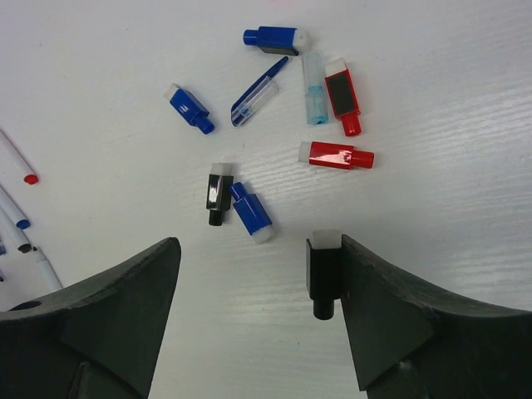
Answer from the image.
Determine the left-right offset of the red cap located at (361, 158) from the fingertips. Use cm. 5.5 cm right.
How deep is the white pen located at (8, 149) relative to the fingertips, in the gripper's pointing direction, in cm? About 14.8 cm.
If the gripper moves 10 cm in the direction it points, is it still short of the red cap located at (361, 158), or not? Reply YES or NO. NO.
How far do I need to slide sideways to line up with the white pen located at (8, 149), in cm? 23.1 cm left.
